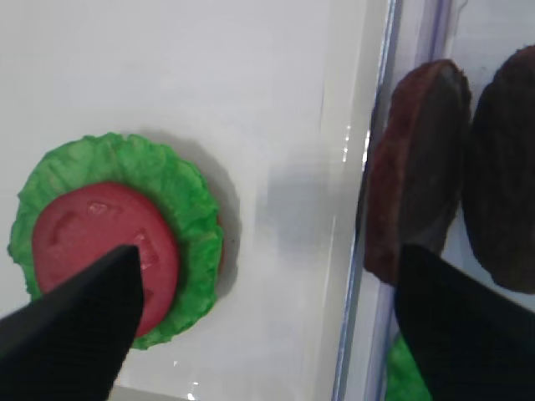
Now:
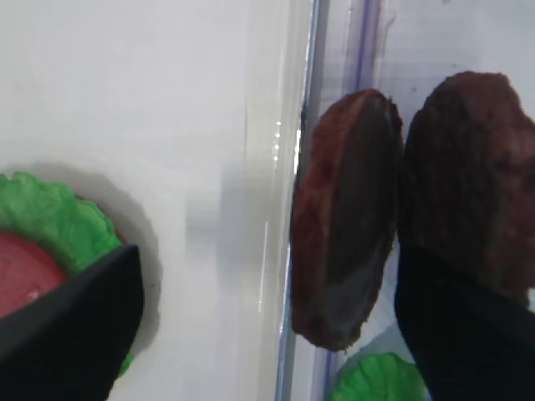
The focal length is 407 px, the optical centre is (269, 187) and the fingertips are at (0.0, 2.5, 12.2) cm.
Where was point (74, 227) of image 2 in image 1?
[174, 183]
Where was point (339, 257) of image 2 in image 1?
[410, 204]
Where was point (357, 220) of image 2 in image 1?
[427, 176]
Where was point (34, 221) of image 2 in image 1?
[142, 177]
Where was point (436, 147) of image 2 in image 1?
[504, 115]
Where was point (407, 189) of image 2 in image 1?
[473, 159]
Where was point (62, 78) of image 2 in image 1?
[168, 58]
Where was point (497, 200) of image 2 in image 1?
out of view
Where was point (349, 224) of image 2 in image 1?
[421, 177]
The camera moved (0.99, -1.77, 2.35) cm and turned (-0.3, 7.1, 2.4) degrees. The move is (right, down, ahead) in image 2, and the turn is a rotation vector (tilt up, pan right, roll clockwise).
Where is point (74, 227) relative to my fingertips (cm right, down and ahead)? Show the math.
In image 1: (174, 183)
Lens distortion: small
Corrected for the turn = (174, 183) rotated by (0.3, -7.1, -2.4) degrees = (119, 186)
Shift in x = 119 − 74 = 45 px
Pixels from centre = 119 − 269 = -150 px
Depth = (focal length × move right − pixels from centre × move ahead) / shift = (407 × 0.99 − (-150) × 2.35) / 45 = (402.93 − (-352.5)) / 45 = 755.43 / 45 = 16.8 cm
Right of the camera = (x − centre x) × depth / focal length = (74 − 269) × 16.8 / 407 = -8.0 cm
Down from the camera = (y − centre y) × depth / focal length = (227 − 187) × 16.8 / 407 = 1.7 cm
Offset = (right, down, depth) − fingertips = (-8.0, 1.7, 16.8) − (0.0, 2.5, 12.2) = (-8.0, -0.8, 4.6) cm
Between the fingers? no
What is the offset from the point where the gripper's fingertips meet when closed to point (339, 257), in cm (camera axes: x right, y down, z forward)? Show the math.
In image 1: (410, 204)
Lens distortion: small
Corrected for the turn = (410, 204) rotated by (0.3, -7.1, -2.4) degrees = (356, 197)
Shift in y = 197 − 257 = -60 px
Pixels from centre = 197 − 187 = 10 px
Depth = (focal length × move down − pixels from centre × move ahead) / shift = (407 × (-1.77) − 10 × 2.35) / (-60) = (-720.39 − 23.5) / (-60) = -743.89 / (-60) = 12.4 cm
Right of the camera = (x − centre x) × depth / focal length = (339 − 269) × 12.4 / 407 = 2.1 cm
Down from the camera = (y − centre y) × depth / focal length = (257 − 187) × 12.4 / 407 = 2.1 cm
Offset = (right, down, depth) − fingertips = (2.1, 2.1, 12.4) − (0.0, 2.5, 12.2) = (2.1, -0.4, 0.2) cm
Between the fingers? maybe
